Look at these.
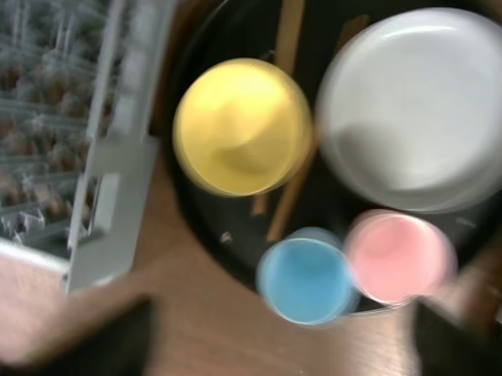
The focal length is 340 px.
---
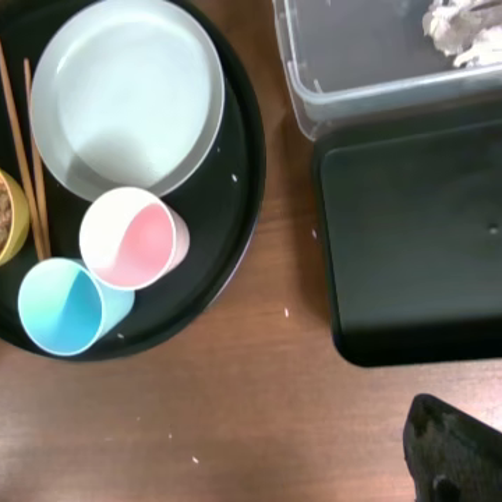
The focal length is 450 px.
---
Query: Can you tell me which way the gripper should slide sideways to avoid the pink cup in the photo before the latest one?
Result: left
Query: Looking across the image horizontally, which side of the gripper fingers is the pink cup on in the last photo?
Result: left
